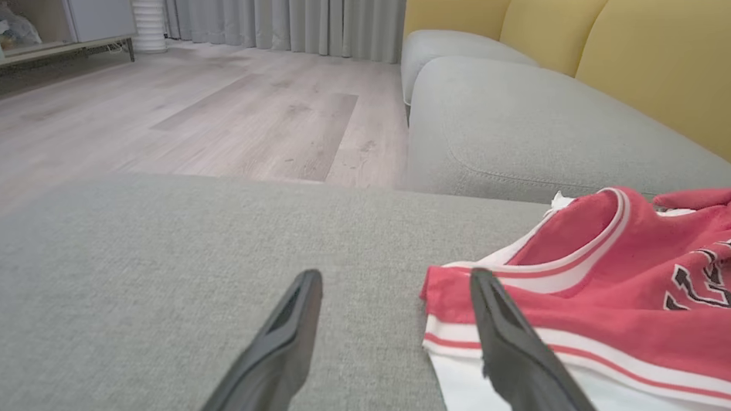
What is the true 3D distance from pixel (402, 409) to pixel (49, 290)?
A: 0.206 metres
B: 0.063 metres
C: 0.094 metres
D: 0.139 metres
A: 0.206 metres
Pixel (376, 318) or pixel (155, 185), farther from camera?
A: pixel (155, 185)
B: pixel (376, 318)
A: pixel (155, 185)
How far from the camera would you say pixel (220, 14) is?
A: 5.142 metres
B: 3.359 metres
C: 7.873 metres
B: 3.359 metres
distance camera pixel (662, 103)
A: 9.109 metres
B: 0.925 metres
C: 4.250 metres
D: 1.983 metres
B: 0.925 metres
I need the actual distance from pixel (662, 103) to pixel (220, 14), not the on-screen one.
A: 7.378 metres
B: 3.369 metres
B: 3.369 metres
